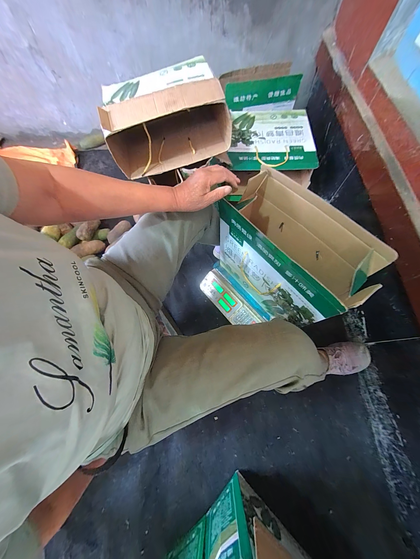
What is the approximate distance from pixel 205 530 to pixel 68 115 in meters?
1.884

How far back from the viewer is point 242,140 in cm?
74.4

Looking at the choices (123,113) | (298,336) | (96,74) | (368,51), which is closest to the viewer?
(298,336)

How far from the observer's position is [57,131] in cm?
114.6

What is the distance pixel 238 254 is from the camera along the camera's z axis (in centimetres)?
54.3

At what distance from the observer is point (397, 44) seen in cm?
52.8

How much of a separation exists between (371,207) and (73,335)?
87.4 centimetres

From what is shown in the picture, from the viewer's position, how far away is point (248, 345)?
0.295m

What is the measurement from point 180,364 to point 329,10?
55.89 inches

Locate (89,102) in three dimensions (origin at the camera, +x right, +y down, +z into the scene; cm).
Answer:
(-67.0, -98.2, 102.1)

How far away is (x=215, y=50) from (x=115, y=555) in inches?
72.97

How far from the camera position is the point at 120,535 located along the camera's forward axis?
0.503 meters

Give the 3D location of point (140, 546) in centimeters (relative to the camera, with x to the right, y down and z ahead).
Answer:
(-18.5, 71.3, 49.0)

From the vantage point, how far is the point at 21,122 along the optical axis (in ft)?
3.563

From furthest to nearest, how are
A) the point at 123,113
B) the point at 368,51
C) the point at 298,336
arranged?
the point at 368,51, the point at 123,113, the point at 298,336

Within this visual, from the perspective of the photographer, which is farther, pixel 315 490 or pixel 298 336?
pixel 315 490

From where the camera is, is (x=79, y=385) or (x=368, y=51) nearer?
(x=79, y=385)

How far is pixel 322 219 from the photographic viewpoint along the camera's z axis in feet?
1.367

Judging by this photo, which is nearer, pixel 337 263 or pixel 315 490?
pixel 337 263

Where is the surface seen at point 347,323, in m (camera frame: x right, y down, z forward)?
(0.494, 0.157, 0.660)

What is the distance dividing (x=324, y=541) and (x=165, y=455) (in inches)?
18.89

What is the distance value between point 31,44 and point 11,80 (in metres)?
0.236

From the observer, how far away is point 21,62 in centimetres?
86.6
